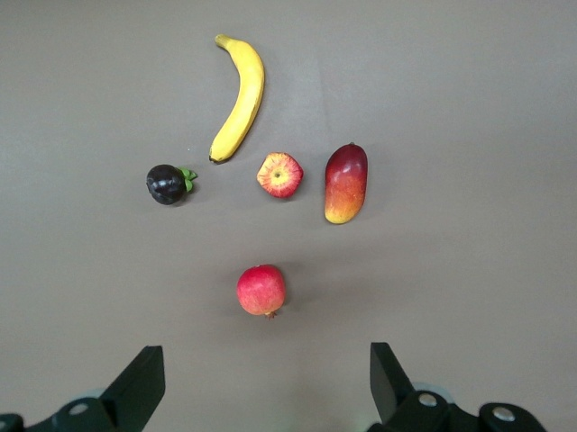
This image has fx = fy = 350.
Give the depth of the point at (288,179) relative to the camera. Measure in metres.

roughly 0.515 metres

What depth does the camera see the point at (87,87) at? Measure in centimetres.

roughly 55.4 centimetres

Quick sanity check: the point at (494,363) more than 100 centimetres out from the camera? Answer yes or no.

no

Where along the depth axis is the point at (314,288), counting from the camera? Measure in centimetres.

roughly 60.0 centimetres

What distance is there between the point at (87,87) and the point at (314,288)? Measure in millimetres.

roughly 494 millimetres

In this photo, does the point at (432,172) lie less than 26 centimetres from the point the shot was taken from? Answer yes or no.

no

